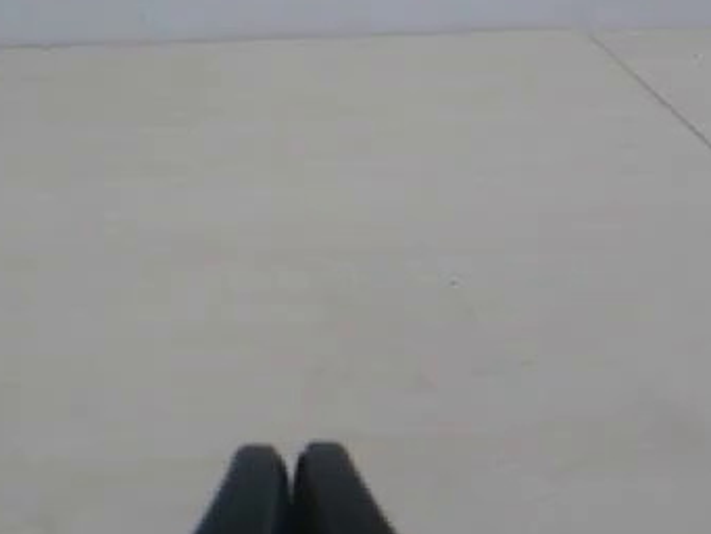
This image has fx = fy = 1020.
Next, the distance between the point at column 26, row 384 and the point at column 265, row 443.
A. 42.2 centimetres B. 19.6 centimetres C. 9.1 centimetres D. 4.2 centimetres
C
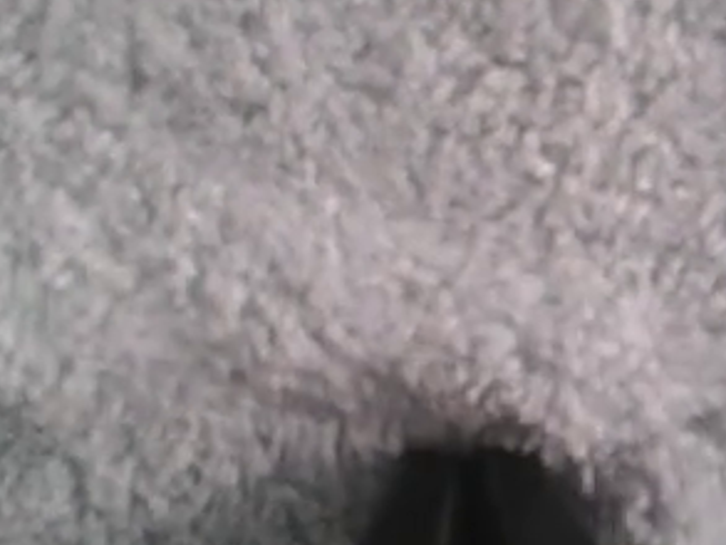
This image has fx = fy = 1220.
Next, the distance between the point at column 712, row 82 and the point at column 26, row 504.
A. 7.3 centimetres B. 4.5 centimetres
A
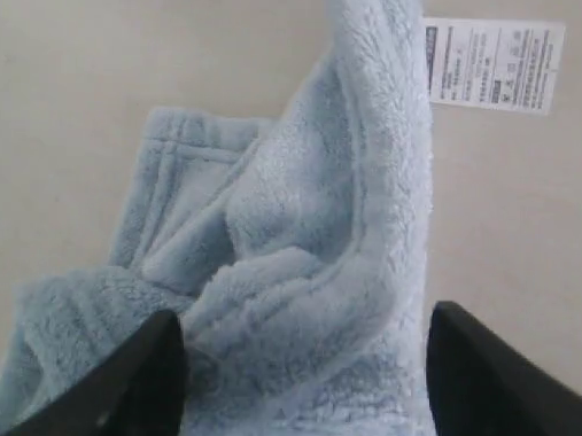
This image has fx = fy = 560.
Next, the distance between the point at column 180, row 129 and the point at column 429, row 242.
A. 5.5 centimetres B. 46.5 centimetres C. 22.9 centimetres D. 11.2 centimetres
D
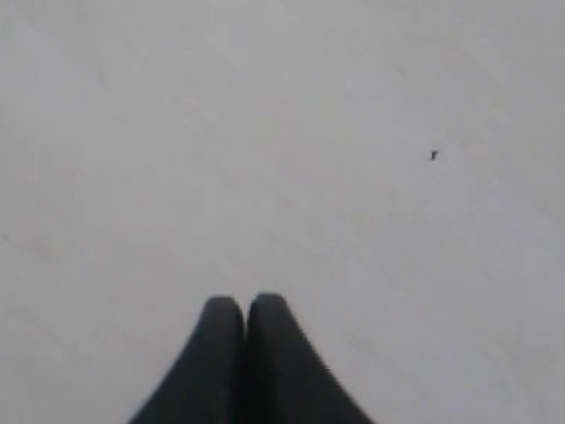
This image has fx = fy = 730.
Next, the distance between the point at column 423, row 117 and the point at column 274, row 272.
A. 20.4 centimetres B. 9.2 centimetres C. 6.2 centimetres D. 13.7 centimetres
C
